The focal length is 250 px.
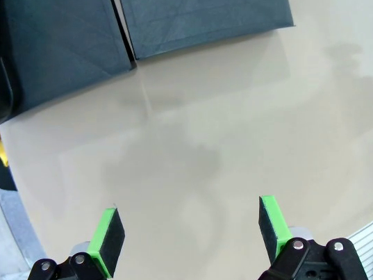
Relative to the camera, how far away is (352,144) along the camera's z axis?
37.9 centimetres

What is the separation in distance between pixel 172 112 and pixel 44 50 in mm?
192

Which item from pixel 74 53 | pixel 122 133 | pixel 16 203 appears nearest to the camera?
pixel 74 53

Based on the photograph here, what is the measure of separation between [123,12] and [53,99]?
0.443 ft

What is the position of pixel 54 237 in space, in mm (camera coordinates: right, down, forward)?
(-214, 160, 352)

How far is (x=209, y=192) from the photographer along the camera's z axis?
36.5 cm

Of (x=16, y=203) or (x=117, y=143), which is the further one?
(x=16, y=203)

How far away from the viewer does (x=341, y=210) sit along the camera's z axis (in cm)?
38.8

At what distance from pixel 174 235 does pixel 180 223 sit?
0.83 inches

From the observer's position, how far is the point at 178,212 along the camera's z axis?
364 mm

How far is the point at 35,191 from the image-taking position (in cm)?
34.4

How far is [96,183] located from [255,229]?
0.255m

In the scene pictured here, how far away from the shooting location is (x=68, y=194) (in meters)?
0.349

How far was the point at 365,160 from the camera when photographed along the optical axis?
384 millimetres

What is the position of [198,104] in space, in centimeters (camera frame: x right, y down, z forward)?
(1.8, -5.0, 35.4)

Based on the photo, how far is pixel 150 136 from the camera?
1.156 ft

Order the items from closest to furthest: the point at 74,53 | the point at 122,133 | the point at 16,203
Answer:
the point at 74,53
the point at 122,133
the point at 16,203

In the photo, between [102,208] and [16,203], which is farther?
[16,203]

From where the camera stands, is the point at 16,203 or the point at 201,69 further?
the point at 16,203

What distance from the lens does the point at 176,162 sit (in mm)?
358

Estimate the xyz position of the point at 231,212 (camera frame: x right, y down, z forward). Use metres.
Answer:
(0.068, 0.111, 0.370)

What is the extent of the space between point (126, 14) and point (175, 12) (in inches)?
2.30

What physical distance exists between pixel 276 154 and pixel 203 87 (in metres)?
0.150
